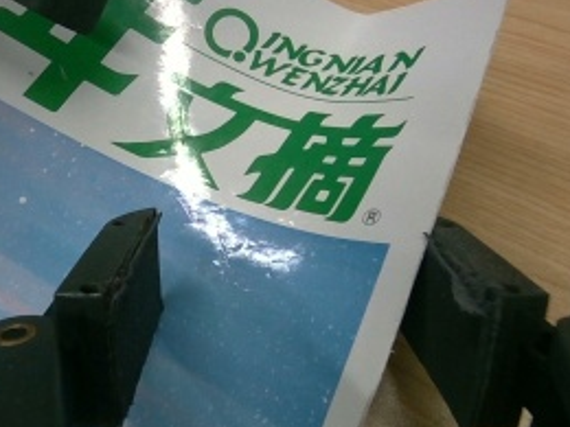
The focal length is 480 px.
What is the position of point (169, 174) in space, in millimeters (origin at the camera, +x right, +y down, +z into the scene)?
(-27, -9, 110)

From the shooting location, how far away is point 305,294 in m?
0.09

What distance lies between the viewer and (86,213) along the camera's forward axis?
10.9cm

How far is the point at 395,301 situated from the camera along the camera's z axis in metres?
0.08

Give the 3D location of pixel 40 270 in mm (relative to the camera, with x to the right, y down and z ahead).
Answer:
(-54, 13, 100)

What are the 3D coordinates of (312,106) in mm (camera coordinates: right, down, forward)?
(6, -25, 110)

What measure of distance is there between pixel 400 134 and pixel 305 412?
2.17 inches

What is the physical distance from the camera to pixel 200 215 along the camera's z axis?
100 millimetres

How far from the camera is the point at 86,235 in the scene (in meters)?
0.10

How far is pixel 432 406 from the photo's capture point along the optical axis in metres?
0.11

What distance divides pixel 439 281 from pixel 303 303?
0.02m

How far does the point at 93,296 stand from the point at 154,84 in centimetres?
8.1

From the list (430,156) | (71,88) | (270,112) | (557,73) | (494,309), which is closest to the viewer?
(494,309)

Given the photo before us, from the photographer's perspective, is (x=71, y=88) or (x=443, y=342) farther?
(x=71, y=88)

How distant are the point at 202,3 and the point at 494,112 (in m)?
0.09

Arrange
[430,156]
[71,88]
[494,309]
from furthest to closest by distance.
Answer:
[71,88], [430,156], [494,309]

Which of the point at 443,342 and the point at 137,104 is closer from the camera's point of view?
the point at 443,342

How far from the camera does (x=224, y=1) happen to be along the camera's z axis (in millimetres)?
142

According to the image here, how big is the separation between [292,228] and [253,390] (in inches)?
1.22

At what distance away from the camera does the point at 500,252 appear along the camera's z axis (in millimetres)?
126

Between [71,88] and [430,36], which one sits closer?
[430,36]

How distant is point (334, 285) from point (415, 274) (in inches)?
0.55

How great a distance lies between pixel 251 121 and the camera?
0.11m
